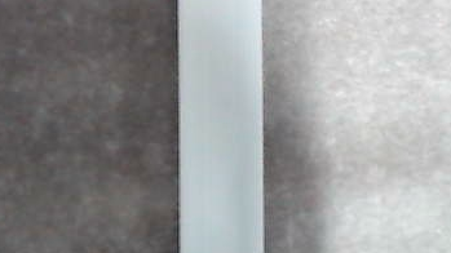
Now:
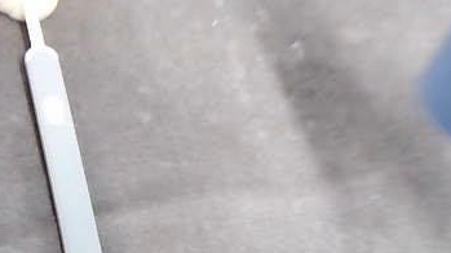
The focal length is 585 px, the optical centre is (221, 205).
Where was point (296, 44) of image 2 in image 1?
out of view
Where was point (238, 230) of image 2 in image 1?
out of view
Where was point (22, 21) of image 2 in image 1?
out of view
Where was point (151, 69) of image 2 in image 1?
out of view
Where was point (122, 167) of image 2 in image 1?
[347, 80]
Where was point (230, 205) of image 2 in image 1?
out of view
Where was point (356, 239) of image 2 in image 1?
out of view
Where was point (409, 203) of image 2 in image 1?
out of view
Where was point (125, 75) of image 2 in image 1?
out of view
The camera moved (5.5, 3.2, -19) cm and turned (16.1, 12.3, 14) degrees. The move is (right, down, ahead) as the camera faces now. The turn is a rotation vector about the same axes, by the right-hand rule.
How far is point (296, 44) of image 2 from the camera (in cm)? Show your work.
In image 1: out of view, so can't triangulate
Depth ≈ 48.6 cm
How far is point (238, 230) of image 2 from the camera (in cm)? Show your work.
In image 1: out of view, so can't triangulate
Depth ≈ 37.0 cm
